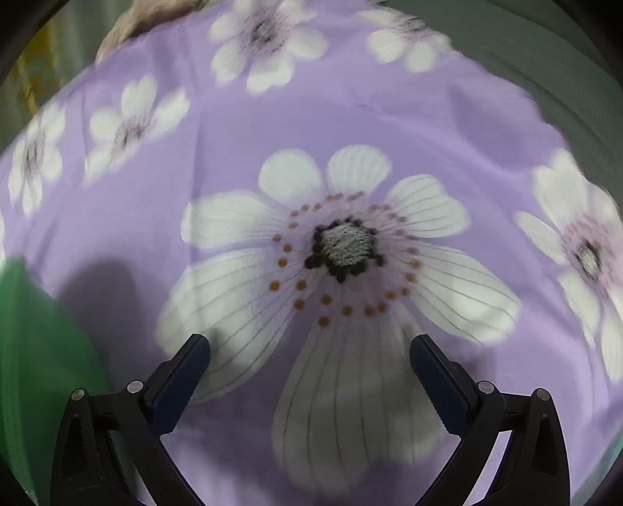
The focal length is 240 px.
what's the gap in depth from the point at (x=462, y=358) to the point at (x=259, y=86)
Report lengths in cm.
19.6 cm
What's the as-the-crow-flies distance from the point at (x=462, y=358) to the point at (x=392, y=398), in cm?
4.2 cm
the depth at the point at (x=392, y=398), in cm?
9.4 cm
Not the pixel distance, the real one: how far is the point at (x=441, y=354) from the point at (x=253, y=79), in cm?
43.2 cm
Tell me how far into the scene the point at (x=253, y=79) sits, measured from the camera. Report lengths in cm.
29.8 cm
